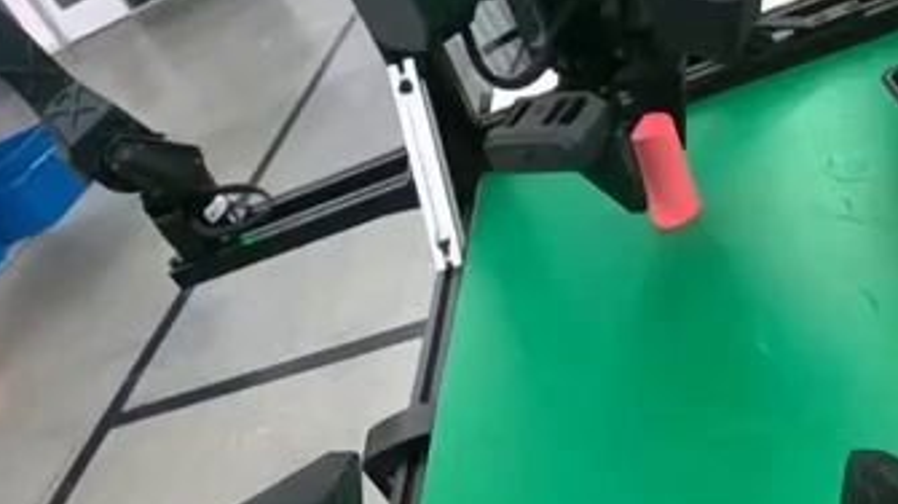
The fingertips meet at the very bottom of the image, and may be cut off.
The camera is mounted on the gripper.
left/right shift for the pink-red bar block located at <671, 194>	right 75 millimeters
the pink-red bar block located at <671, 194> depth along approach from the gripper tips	379 millimeters
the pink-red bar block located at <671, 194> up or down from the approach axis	down
